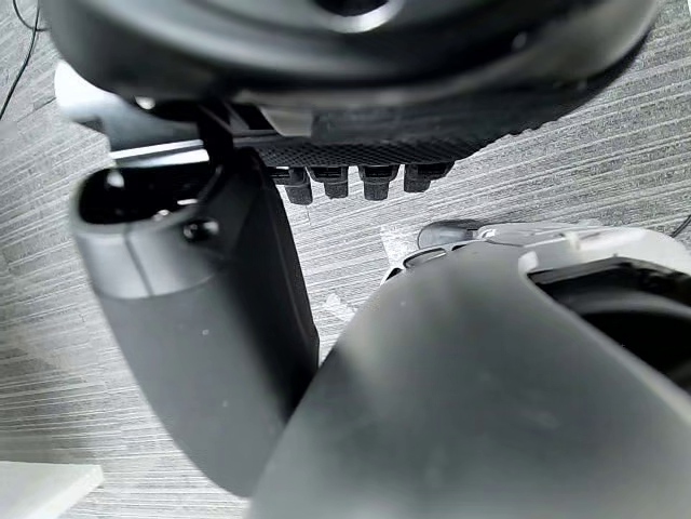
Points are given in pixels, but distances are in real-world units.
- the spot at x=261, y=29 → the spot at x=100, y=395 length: 1251 millimeters
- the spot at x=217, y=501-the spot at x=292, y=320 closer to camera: The spot at x=292, y=320
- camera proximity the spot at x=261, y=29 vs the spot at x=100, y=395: The spot at x=261, y=29
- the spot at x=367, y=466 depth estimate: 52 millimeters
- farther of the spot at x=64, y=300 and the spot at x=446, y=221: The spot at x=64, y=300
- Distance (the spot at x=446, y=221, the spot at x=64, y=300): 1069 millimeters
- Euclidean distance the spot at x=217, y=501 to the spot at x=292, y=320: 1107 millimeters
